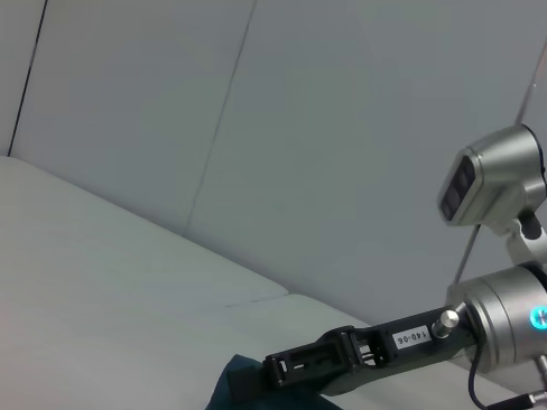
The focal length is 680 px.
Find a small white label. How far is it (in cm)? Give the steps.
Position in the image: (418, 335)
Opposite edges: (395, 342), (428, 332)
Apparent size = √((428 − 395)² + (342 − 332)²) = 34 px
Physical size ≈ 2.4 cm
Depth = focal length × physical size ÷ apparent size = 680 × 2.4 ÷ 34 = 48.0 cm
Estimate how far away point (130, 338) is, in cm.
59.9
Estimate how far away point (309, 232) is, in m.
0.929
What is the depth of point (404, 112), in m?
0.862
